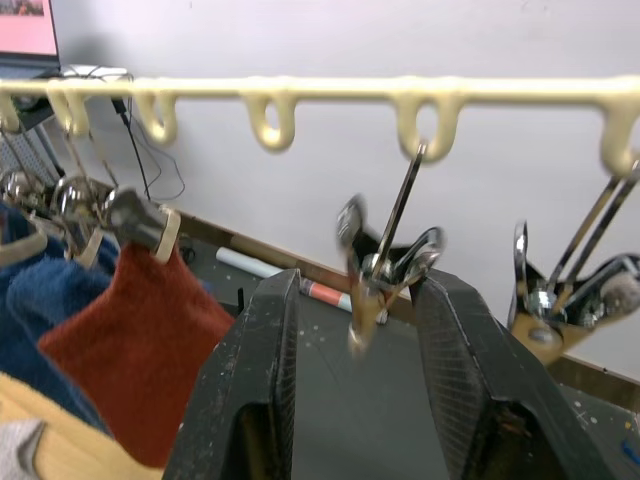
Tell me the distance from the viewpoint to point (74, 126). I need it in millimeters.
about 127 millimeters

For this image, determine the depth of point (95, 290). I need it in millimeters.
about 172 millimeters

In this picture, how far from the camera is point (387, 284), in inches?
about 4.1 inches

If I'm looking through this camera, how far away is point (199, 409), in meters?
about 0.060 meters

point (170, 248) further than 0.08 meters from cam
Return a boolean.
true

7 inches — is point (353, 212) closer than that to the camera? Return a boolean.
true

